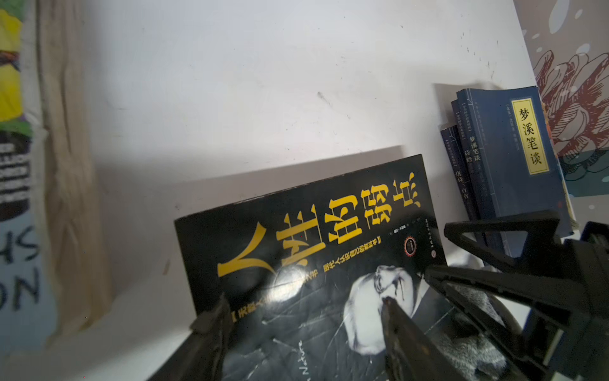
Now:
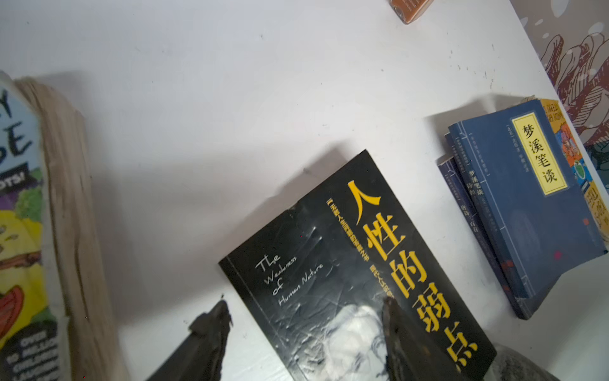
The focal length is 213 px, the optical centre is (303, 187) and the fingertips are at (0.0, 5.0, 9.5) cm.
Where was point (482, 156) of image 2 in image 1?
[483, 126]
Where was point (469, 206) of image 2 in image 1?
[463, 172]
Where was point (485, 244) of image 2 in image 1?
[472, 210]
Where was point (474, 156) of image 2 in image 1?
[477, 124]
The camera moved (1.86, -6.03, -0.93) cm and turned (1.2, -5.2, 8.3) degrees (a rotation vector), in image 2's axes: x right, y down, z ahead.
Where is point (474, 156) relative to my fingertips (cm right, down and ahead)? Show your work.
Same point in image 1: (477, 124)
Lens distortion: small
Without the rotation = (477, 124) rotated by (-1.2, 5.2, -8.3) degrees = (498, 96)
Shift in y = 96 - 156 = -60 px
Pixels from centre = 96 - 187 = -91 px
Depth = (focal length * move down - pixels from centre * move ahead) / shift = (213 * (-6.03) - (-91) * (-0.93)) / (-60) = (-1284.39 - 84.63) / (-60) = -1369.02 / (-60) = 22.8 cm
Right of the camera: about 18.4 cm
Down from the camera: about -3.1 cm
Offset = (right, down, depth) - fingertips = (18.4, -3.1, 22.8) - (0.0, 5.0, 9.5) = (18.4, -8.1, 13.3) cm
Between the fingers? no
